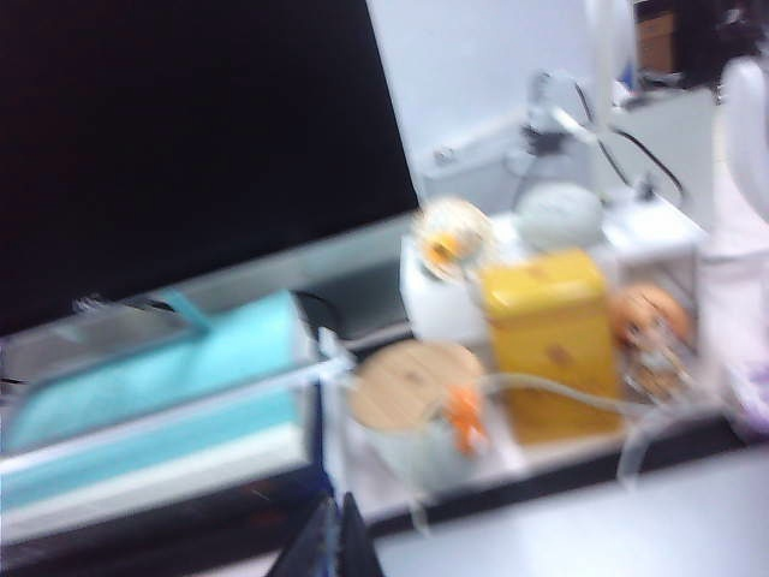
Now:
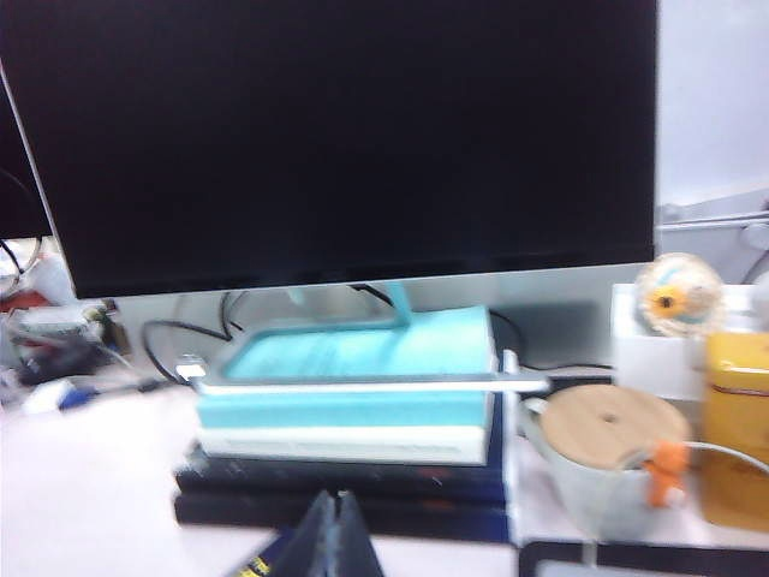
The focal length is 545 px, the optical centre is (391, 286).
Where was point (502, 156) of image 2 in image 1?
[241, 136]
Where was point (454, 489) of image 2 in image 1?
[279, 495]
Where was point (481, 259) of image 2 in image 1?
[253, 248]
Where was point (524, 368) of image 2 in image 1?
[343, 342]
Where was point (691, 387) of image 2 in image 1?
[479, 322]
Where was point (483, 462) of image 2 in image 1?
[303, 458]
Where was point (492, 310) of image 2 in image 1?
[298, 291]
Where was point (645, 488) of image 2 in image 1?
[453, 434]
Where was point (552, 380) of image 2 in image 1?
[372, 344]
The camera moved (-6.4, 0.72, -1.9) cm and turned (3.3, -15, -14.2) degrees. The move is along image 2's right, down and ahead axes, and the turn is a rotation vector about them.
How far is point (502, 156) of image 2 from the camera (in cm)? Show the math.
Match in image 1: (241, 136)
Lens distortion: small
Corrected for the turn = (241, 136) rotated by (-3.3, 15, 14.2) degrees = (422, 159)
Shift in x = 422 − 502 = -80 px
Pixels from centre = 422 − 391 = 31 px
Depth = (focal length × move right − pixels from centre × move ahead) ÷ shift = (545 × (-6.4) − 31 × (-1.9)) ÷ (-80) = (-3488 − (-58.9)) ÷ (-80) = -3429.1 ÷ (-80) = 42.9 cm
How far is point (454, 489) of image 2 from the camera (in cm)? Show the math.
Match in image 1: (279, 495)
Lens distortion: small
Corrected for the turn = (279, 495) rotated by (-3.3, 15, 14.2) degrees = (370, 508)
Shift in x = 370 − 454 = -84 px
Pixels from centre = 370 − 391 = -21 px
Depth = (focal length × move right − pixels from centre × move ahead) ÷ shift = (545 × (-6.4) − (-21) × (-1.9)) ÷ (-84) = (-3488 − 39.9) ÷ (-84) = -3527.9 ÷ (-84) = 42.0 cm
